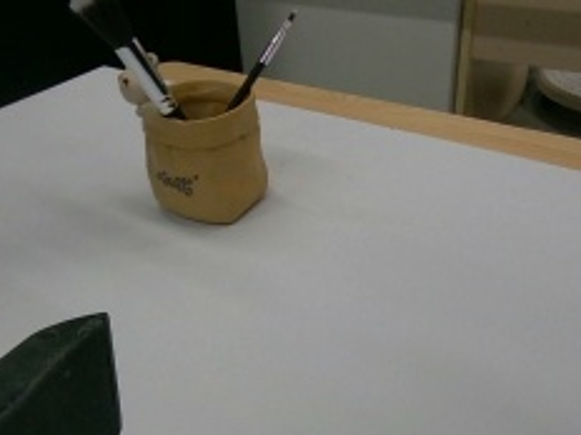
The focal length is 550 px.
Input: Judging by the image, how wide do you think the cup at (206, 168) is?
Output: 79mm.
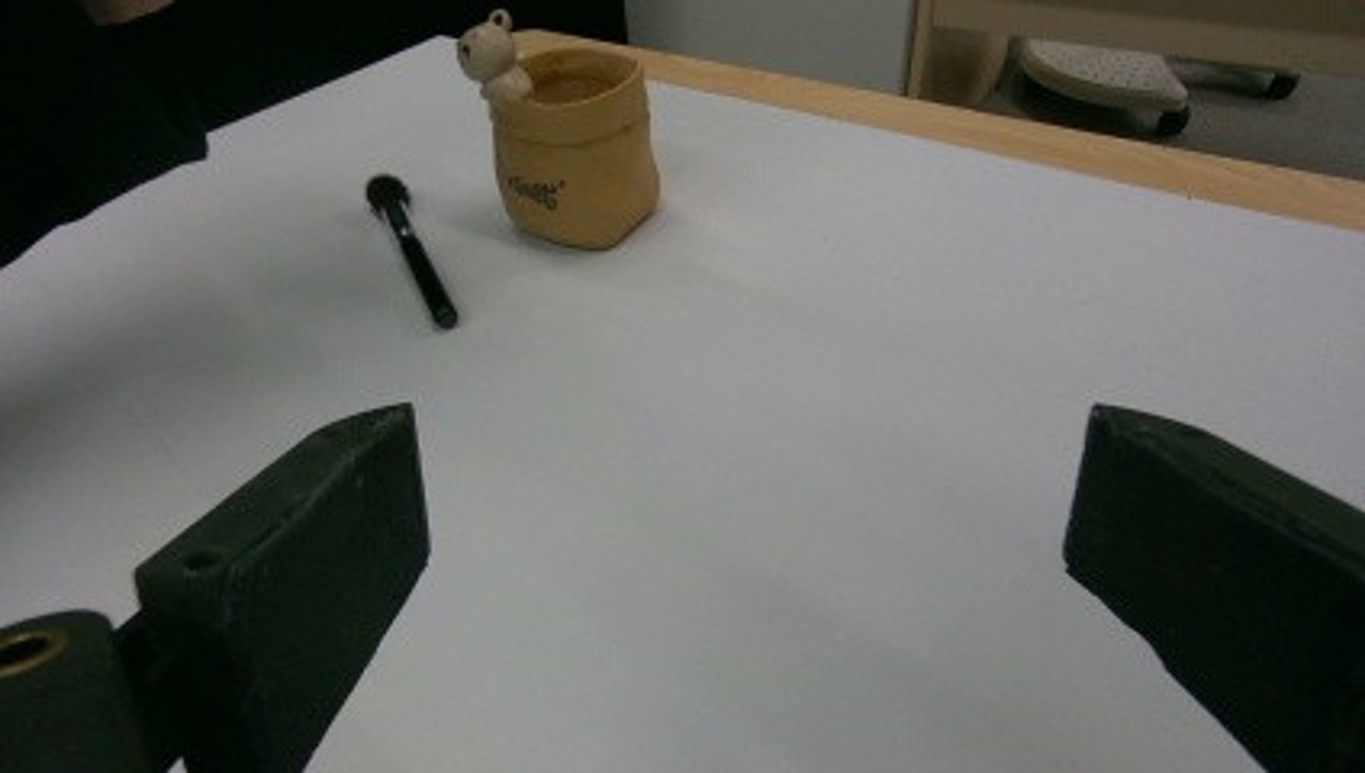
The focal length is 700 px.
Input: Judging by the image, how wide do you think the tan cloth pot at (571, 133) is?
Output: 74mm.
